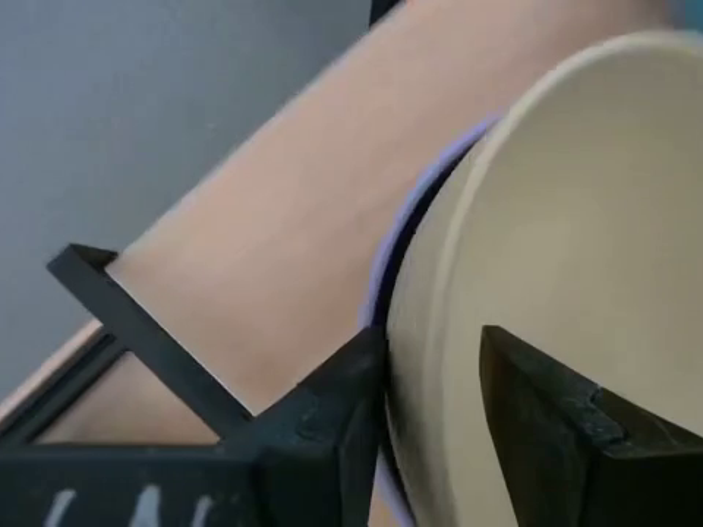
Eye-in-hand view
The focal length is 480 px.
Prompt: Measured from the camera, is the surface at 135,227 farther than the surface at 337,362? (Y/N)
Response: Y

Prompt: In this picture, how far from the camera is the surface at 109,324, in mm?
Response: 160 mm

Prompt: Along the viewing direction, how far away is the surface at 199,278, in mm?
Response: 189 mm

